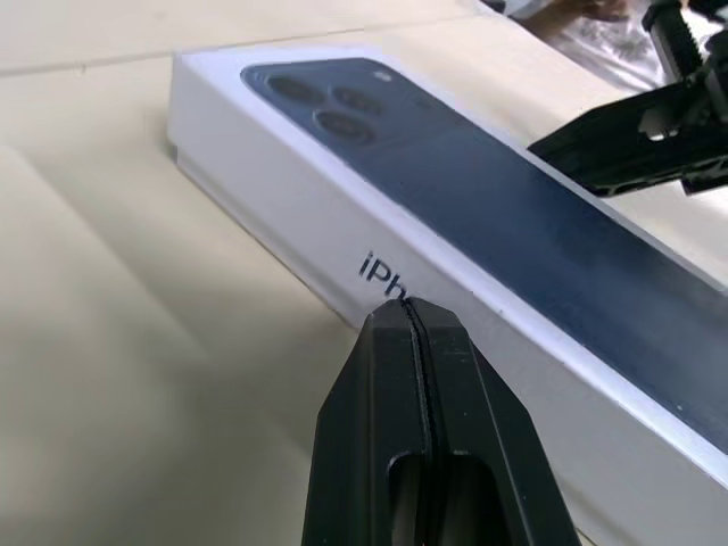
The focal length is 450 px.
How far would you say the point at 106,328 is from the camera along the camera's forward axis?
4.07 inches

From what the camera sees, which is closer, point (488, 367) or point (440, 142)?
point (488, 367)

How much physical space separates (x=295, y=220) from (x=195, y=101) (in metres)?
0.04

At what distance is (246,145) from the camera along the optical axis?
0.12 m

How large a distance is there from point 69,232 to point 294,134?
6.5 cm

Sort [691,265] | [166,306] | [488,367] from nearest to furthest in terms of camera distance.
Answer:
[488,367] < [166,306] < [691,265]

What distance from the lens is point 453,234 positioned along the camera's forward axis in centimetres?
10.3

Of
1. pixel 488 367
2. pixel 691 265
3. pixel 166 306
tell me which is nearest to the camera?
pixel 488 367

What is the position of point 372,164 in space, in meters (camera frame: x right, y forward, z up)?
(0.002, 0.113, 0.028)

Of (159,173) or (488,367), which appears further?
(159,173)

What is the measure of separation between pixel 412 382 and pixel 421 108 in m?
0.12

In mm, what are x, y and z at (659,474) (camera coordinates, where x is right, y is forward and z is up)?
(58, 88, -40)

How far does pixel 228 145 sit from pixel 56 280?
0.177 ft

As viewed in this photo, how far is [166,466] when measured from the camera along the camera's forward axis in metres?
0.09

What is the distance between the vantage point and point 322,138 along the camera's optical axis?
4.47 inches

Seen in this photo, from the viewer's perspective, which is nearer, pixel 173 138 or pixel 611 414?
pixel 611 414

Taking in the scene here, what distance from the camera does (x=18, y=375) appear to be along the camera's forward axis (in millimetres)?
92

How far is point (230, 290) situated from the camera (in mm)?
119

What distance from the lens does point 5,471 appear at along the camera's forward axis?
0.267 feet

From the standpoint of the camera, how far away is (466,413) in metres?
0.06

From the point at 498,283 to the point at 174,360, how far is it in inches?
2.97

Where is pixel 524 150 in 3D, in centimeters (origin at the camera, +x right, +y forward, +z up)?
(5.9, 16.5, 4.6)

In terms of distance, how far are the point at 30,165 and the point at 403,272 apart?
11.3cm
